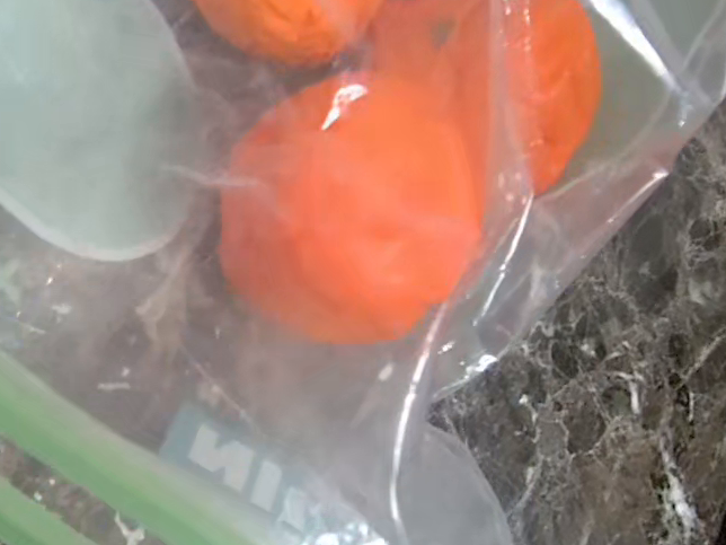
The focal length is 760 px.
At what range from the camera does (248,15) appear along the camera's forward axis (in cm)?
25.6

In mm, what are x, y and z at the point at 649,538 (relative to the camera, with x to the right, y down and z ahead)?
(95, 91, 334)

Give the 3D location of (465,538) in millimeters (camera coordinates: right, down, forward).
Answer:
(29, 84, 284)

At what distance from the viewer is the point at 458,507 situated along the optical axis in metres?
0.285

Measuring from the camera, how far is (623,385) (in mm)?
347

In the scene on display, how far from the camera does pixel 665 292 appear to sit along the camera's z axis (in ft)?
1.233

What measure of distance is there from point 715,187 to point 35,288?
1.031 feet

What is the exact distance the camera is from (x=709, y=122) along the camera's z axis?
424 millimetres

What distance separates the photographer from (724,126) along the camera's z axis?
1.409 feet

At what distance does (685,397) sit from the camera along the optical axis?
365 millimetres

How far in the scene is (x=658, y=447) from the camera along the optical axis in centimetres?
34.9

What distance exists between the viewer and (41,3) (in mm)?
231

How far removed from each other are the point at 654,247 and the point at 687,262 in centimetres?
1.8

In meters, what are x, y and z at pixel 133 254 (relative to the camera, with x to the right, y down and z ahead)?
(-0.070, -0.005, 0.230)
